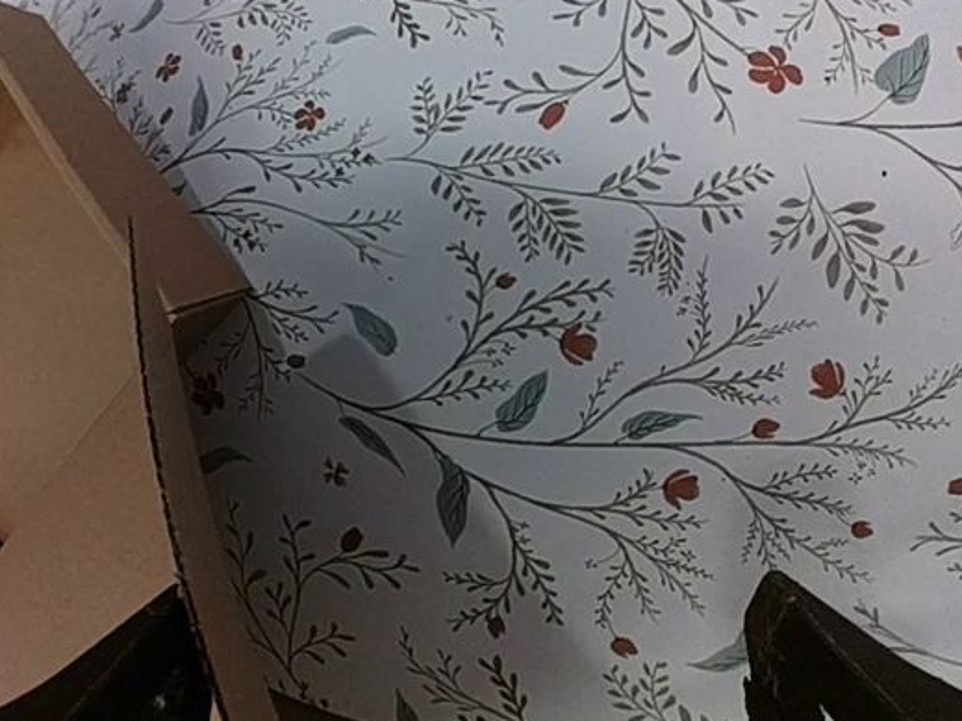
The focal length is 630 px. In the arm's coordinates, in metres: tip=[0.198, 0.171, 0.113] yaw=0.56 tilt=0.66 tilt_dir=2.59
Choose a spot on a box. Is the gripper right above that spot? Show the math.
Box: at (10, 180)
Where the gripper would land: (582, 508)
Gap right in the image ≈ -0.249 m
Gap up in the image ≈ 0.137 m
Image right, in the arm's axes = (cos(yaw), sin(yaw)) = (cos(0.56), sin(0.56)) = (0.847, 0.531)
Image up, in the arm's axes = (-sin(yaw), cos(yaw)) = (-0.531, 0.847)
Move = gap right × image right + gap up × image up = -0.249 × (0.847, 0.531) + 0.137 × (-0.531, 0.847) = (-0.284, -0.016) m
Target = tip + move = (0.198, 0.171) + (-0.284, -0.016) = (-0.086, 0.155) m
Distance to move = √((-0.284)² + (-0.016)²) = 0.284 m
Lined up (within 0.02 m)? 0.284 ≥ 0.02, so no
